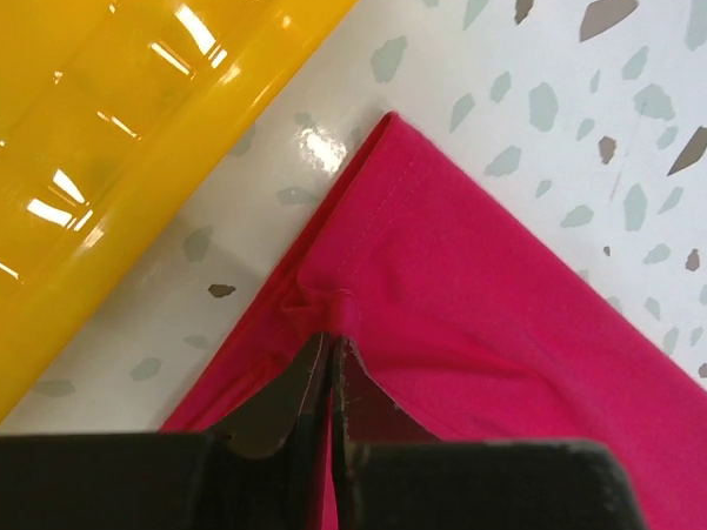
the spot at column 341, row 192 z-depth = 16.2 cm
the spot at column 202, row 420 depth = 16.5 cm
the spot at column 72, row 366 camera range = 15.4 cm
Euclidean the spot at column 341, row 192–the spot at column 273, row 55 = 4.9 cm
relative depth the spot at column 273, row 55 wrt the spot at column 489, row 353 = -5.8 cm
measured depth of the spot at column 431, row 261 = 17.4 cm
